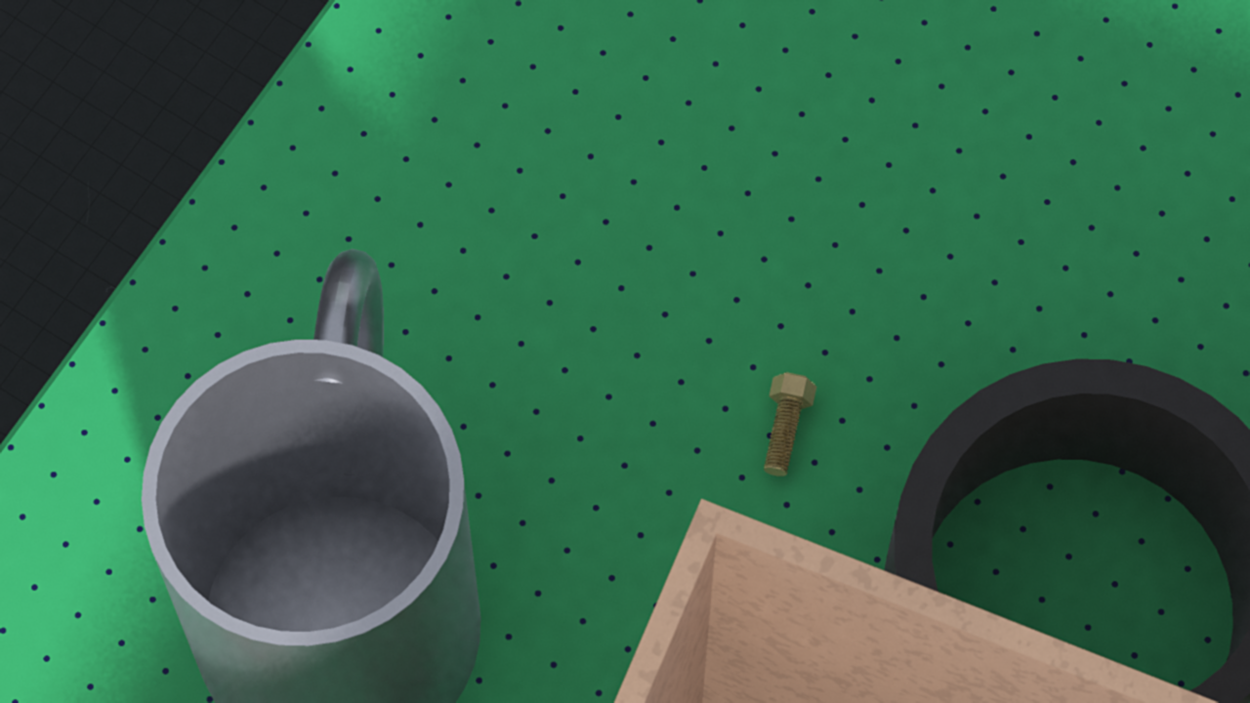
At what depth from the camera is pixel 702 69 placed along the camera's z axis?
0.939 meters

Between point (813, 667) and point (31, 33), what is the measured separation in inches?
46.19

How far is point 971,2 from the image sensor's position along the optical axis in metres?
0.946

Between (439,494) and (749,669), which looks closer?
(749,669)

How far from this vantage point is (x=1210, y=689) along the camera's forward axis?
834 millimetres

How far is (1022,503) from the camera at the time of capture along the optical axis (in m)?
0.899

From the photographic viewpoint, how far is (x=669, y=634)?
0.660 m

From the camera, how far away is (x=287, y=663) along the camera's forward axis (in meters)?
0.792

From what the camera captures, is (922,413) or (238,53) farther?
(238,53)

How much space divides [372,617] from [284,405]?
70 mm

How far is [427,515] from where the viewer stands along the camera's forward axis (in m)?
0.880

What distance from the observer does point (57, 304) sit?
5.828 feet

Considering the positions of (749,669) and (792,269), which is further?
(792,269)

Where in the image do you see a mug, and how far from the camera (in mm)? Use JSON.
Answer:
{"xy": [316, 518], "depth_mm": 893}

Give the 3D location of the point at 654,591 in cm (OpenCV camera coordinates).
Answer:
(0.7, 5.7, 89.2)

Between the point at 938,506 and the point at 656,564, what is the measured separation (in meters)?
0.073

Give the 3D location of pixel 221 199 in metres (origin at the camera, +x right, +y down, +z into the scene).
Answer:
(-0.101, -0.038, 0.926)

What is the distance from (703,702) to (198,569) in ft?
0.482
